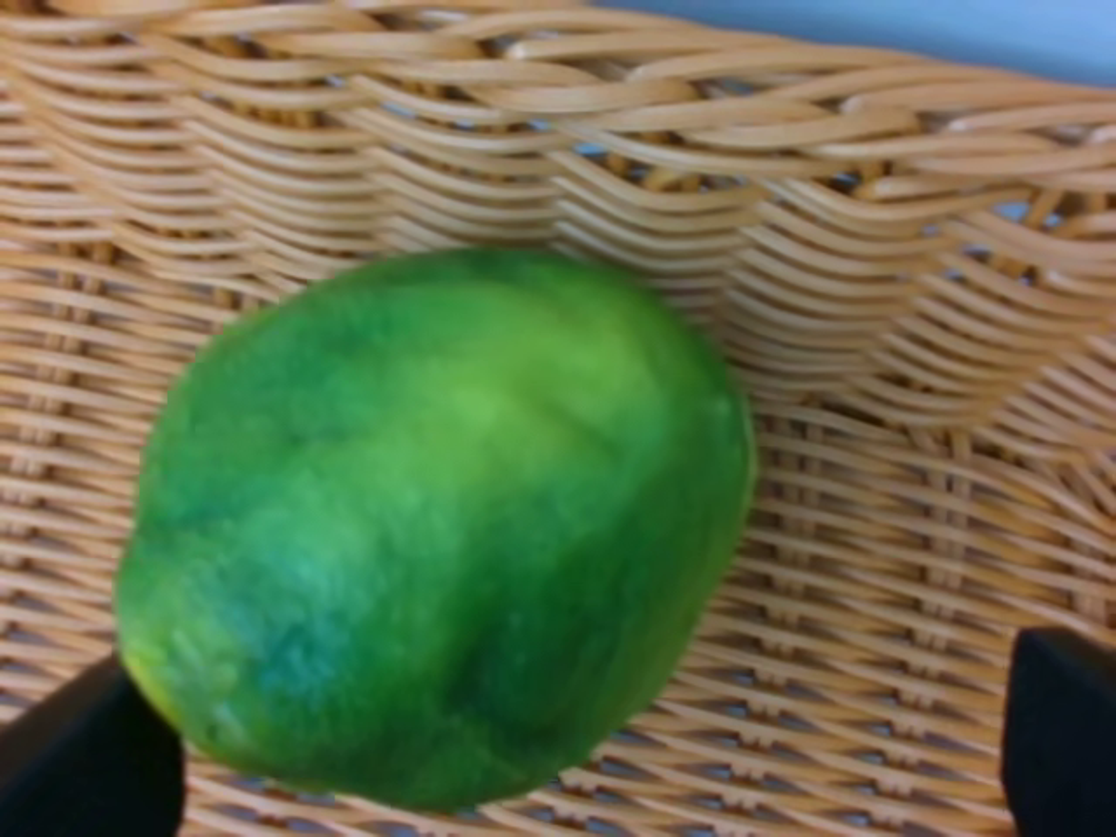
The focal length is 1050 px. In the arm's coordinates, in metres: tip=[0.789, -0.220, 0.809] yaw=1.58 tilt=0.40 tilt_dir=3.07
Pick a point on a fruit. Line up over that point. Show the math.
Fruit: pixel (436, 522)
Going straight down, the gripper lands at: (597, 695)
Error right in the image ≈ -0.016 m
Error up in the image ≈ 0.021 m
Image right, in the arm's axes = (cos(yaw), sin(yaw)) = (cos(1.58), sin(1.58)) = (-0.009, 1.000)
Image up, in the arm's axes = (-sin(yaw), cos(yaw)) = (-1.000, -0.009)
Move = error right × image right + error up × image up = -0.016 × (-0.009, 1.000) + 0.021 × (-1.000, -0.009) = (-0.021, -0.016) m
Target = tip + move = (0.789, -0.220) + (-0.021, -0.016) = (0.768, -0.236) m
Length of the move = √((-0.021)² + (-0.016)²) = 0.026 m
Lined up to begin with (within 0.02 m)? 0.026 ≥ 0.02, so no
